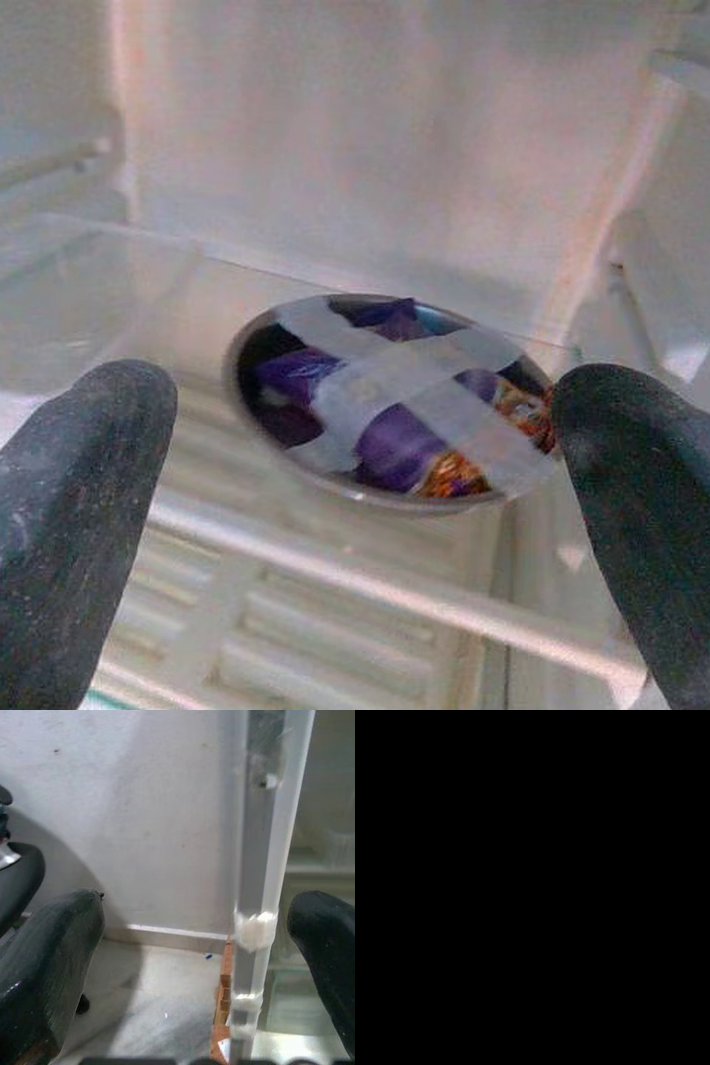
(1) Could you estimate how far the bowl at (x=395, y=406) is from the camera? Roughly is fine.
Solution: Approx. 25 cm.
(2) Which is more close to camera, pixel (x=558, y=650) or pixel (x=642, y=555)?
Solution: Pixel (x=642, y=555).
(3) If I'm looking through this camera, how far away is pixel (x=589, y=167)? Roughly is fine.
Solution: Approx. 35 cm.
